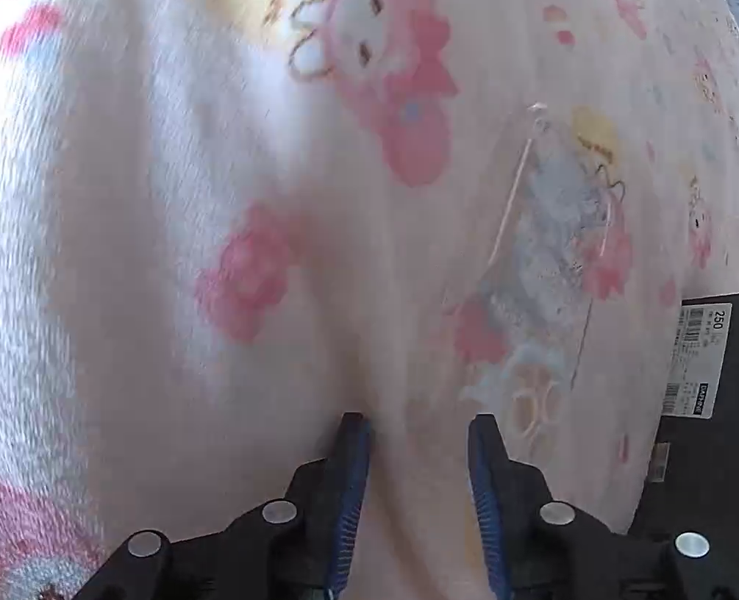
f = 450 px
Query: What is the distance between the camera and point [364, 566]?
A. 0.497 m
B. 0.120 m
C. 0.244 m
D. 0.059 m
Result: B
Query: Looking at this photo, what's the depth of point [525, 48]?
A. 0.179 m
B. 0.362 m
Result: A
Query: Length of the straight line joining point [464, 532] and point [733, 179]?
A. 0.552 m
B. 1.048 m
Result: A
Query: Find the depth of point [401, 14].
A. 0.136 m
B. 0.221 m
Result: A
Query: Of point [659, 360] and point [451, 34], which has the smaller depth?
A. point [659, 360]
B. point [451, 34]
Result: B
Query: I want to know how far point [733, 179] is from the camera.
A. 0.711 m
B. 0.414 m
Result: B
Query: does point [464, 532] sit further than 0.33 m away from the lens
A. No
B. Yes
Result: A
